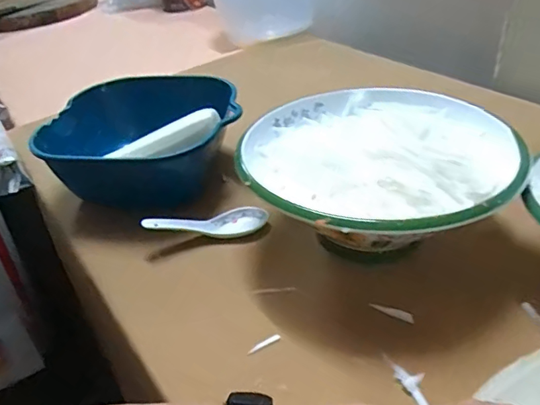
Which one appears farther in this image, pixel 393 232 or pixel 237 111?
pixel 237 111

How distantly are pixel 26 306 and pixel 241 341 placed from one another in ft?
1.531

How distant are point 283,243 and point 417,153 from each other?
0.508 feet

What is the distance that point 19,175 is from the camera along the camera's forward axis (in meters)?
0.612

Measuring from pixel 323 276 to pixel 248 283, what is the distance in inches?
2.69

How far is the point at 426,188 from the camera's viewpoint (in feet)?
1.307

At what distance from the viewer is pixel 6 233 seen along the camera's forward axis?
2.155 feet

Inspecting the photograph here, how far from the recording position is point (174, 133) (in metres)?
0.529

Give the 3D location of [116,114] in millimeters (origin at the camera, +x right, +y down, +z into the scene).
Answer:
(-190, -108, 601)

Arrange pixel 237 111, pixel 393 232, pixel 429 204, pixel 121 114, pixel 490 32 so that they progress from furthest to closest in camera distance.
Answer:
1. pixel 490 32
2. pixel 121 114
3. pixel 237 111
4. pixel 429 204
5. pixel 393 232

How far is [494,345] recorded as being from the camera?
385 mm

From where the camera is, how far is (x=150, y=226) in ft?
1.557

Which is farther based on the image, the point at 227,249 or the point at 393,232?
the point at 227,249

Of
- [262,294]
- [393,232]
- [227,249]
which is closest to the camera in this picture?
[393,232]

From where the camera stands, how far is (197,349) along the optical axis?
385mm

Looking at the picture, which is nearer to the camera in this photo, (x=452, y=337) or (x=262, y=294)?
(x=452, y=337)

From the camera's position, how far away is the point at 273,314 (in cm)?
41.9

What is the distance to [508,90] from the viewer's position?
0.716 meters

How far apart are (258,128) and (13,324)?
1.641 feet

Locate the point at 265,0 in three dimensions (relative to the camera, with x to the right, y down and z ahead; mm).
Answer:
(-11, -402, 990)

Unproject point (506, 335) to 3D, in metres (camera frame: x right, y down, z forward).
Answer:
(0.178, 0.100, 0.390)

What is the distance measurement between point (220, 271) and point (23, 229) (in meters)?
0.357

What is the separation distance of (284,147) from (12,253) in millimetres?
441
